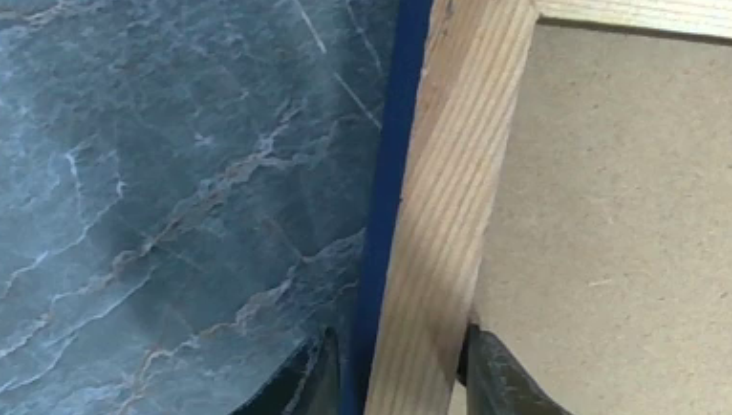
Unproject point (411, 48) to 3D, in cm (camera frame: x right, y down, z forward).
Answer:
(0.7, -2.3, 12.4)

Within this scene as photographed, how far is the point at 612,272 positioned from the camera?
15.2cm

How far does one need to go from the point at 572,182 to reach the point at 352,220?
0.127ft

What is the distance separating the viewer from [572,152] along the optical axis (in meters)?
0.14

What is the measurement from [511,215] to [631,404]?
0.177ft

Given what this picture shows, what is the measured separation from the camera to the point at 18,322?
14.3cm

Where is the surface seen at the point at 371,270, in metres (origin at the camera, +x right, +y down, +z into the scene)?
(0.001, 0.011, 0.142)

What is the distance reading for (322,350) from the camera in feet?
0.42

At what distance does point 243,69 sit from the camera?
12.9 cm

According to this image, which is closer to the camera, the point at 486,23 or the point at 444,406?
the point at 486,23

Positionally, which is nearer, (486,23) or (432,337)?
(486,23)

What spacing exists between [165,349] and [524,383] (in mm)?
69

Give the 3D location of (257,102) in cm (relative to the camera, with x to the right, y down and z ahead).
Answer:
(-1.7, -1.6, 13.2)

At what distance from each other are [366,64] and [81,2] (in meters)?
0.04

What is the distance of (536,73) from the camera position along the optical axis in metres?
0.13

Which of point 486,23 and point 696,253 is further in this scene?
point 696,253

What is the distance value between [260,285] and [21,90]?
0.05 m

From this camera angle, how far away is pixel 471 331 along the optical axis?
14.1 centimetres

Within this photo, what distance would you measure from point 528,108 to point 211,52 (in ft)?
0.17

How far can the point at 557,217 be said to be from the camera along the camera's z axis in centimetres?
14.5

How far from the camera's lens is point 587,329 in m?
0.16
